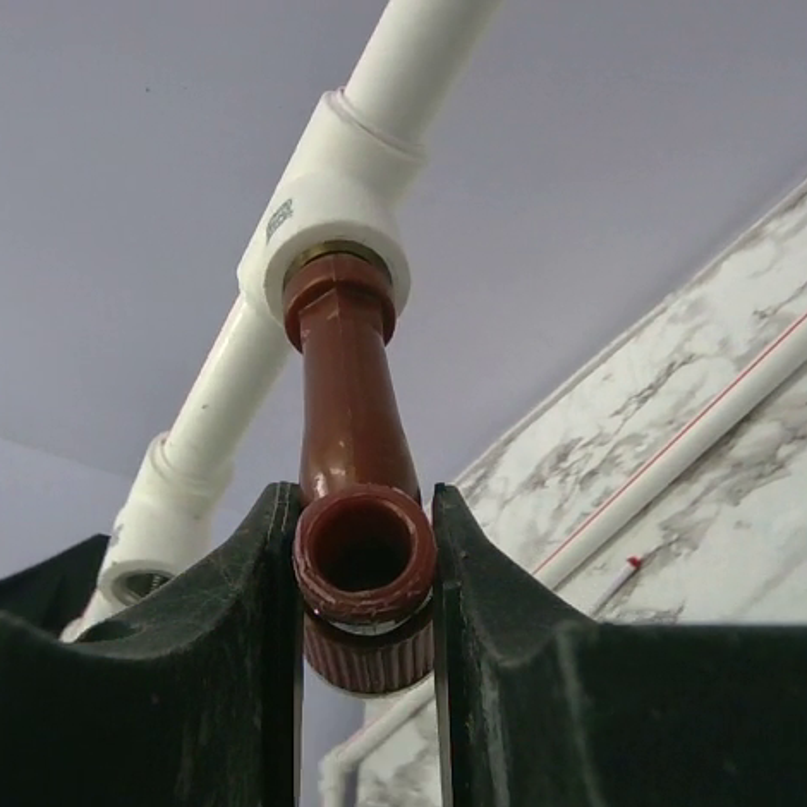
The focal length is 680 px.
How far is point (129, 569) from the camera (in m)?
0.23
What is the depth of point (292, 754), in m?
0.10
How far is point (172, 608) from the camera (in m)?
0.08
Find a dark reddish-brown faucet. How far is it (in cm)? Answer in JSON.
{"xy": [364, 545], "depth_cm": 11.1}
